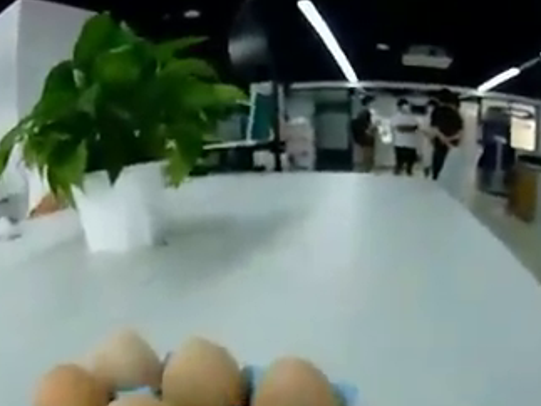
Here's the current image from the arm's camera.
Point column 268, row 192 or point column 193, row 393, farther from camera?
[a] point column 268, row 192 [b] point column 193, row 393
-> [a] point column 268, row 192
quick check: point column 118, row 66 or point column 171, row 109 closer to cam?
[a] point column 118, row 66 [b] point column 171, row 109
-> [a] point column 118, row 66
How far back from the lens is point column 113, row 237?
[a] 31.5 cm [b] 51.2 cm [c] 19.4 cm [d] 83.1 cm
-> [b] 51.2 cm
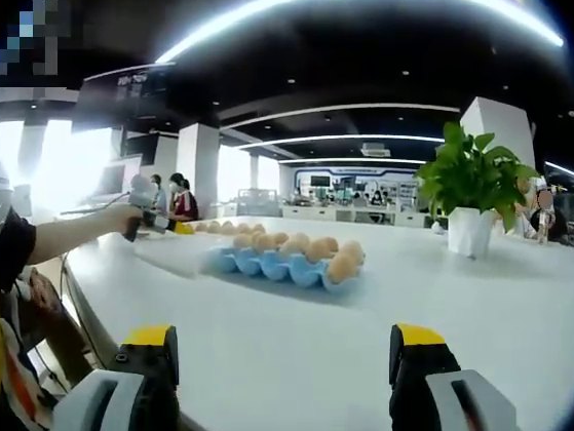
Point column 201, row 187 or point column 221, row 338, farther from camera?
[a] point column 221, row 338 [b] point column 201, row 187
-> [b] point column 201, row 187
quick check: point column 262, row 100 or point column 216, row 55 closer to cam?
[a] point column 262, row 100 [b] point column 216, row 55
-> [b] point column 216, row 55
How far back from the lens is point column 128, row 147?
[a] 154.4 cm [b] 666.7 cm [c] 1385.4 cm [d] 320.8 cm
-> [a] 154.4 cm
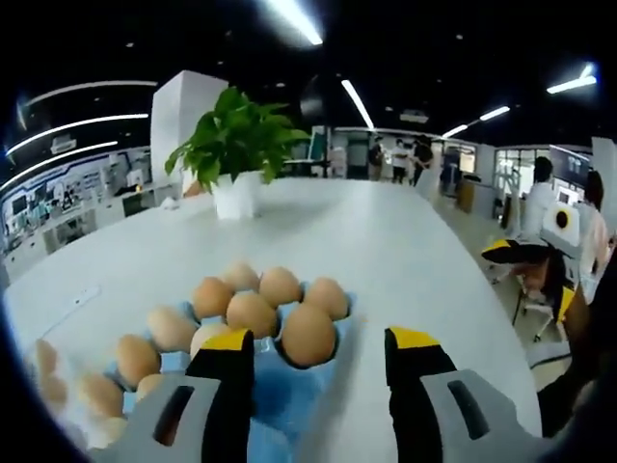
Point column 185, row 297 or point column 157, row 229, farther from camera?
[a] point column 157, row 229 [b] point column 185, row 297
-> [a] point column 157, row 229
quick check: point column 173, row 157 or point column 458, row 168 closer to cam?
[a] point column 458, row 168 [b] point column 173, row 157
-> [b] point column 173, row 157
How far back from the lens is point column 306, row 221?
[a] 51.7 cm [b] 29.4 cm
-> [a] 51.7 cm
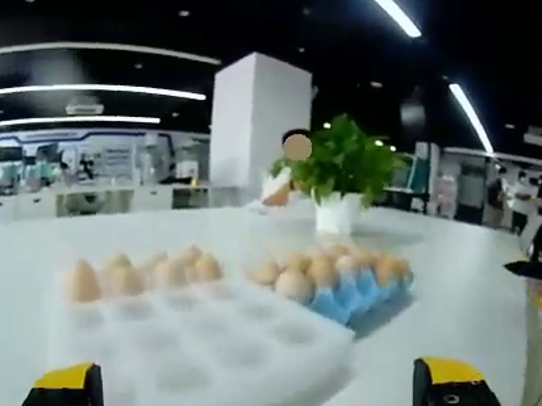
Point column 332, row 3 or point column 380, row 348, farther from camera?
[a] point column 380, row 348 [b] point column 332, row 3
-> [b] point column 332, row 3
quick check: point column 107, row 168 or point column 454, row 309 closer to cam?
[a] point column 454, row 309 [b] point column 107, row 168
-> [a] point column 454, row 309
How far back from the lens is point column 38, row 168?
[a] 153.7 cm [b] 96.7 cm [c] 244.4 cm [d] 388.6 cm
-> [d] 388.6 cm
